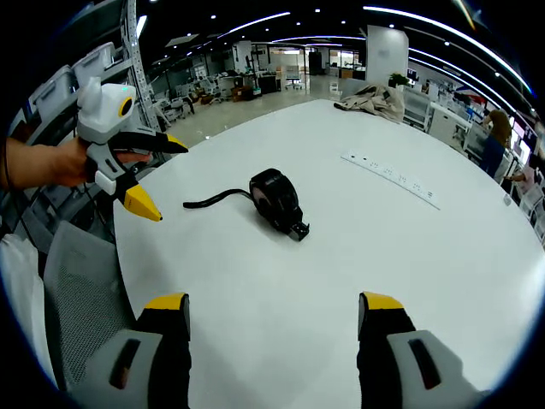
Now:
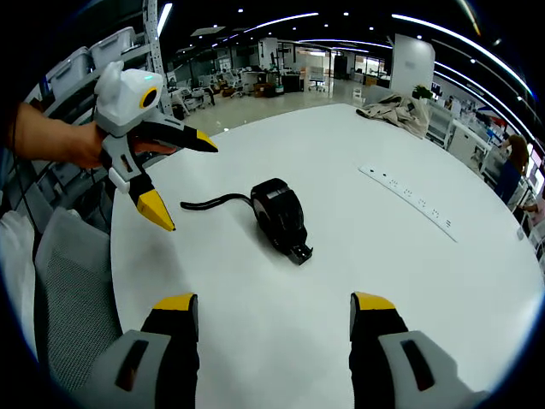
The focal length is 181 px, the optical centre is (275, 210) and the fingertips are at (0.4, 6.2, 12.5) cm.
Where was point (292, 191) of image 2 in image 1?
[285, 177]
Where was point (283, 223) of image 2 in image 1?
[282, 204]
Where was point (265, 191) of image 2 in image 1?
[263, 179]
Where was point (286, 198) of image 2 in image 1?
[281, 183]
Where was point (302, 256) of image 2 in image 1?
[301, 232]
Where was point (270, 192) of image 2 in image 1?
[267, 180]
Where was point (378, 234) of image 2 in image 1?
[365, 209]
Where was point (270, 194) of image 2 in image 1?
[268, 181]
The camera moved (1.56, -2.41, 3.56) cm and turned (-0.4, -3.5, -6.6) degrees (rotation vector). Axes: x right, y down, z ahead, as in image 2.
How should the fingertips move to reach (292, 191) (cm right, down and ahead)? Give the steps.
Match in image 1: (285, 177)
Lens distortion: too large to triangulate
Depth by eye ≈ 22.6 cm
Right of the camera = (x − centre x) × depth / focal length = (292 − 275) × 22.6 / 181 = 2.1 cm
Down from the camera = (y − centre y) × depth / focal length = (191 − 210) × 22.6 / 181 = -2.4 cm
From the fingertips = (right, down, depth) − fingertips = (2.1, -2.4, 22.6) − (0.4, 6.2, 12.5) = (1.7, -8.6, 10.1) cm
If I closed now, would that point be between the fingertips? no
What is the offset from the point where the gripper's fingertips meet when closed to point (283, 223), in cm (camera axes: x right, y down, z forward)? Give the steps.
Match in image 1: (282, 204)
Lens distortion: small
Without the rotation = (282, 204) rotated by (0.4, 3.5, 6.6) degrees = (294, 204)
Disparity in y = 204 − 223 = -19 px
Pixels from centre = 204 − 210 = -6 px
Depth = (focal length × move down − pixels from centre × move ahead) / disparity = (181 × (-2.41) − (-6) × 3.56) / (-19) = (-436.21 − (-21.36)) / (-19) = -414.85 / (-19) = 21.8 cm
Right of the camera = (x − centre x) × depth / focal length = (283 − 275) × 21.8 / 181 = 1.0 cm
Down from the camera = (y − centre y) × depth / focal length = (223 − 210) × 21.8 / 181 = 1.6 cm
From the fingertips = (right, down, depth) − fingertips = (1.0, 1.6, 21.8) − (0.4, 6.2, 12.5) = (0.6, -4.6, 9.3) cm
If I closed now, would that point be between the fingertips? no
